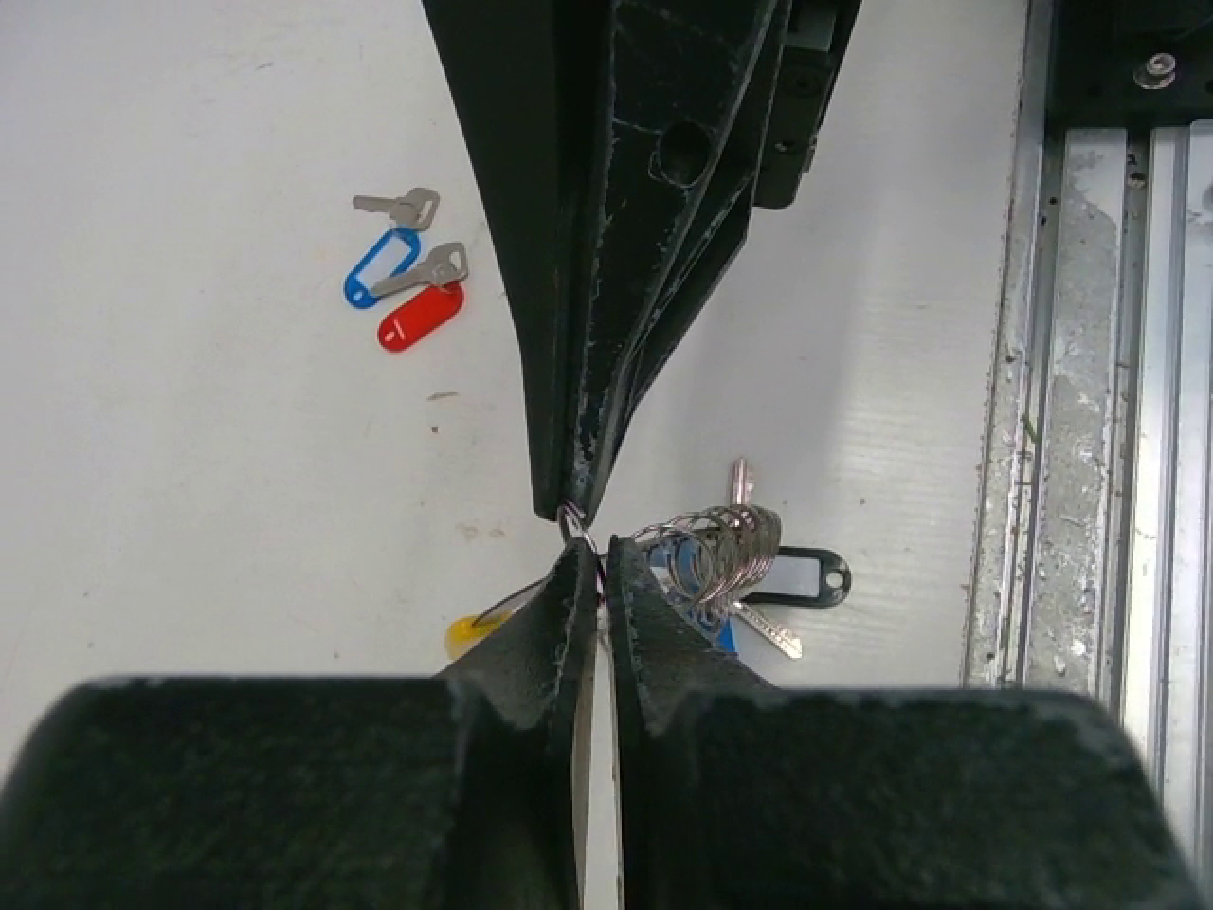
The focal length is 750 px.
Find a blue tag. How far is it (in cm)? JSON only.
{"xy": [398, 247], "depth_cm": 37.9}
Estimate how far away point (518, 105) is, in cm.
10.7
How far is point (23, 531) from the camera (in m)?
0.403
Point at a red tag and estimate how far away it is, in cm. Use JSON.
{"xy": [436, 304], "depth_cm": 36.3}
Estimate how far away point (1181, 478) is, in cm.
26.0
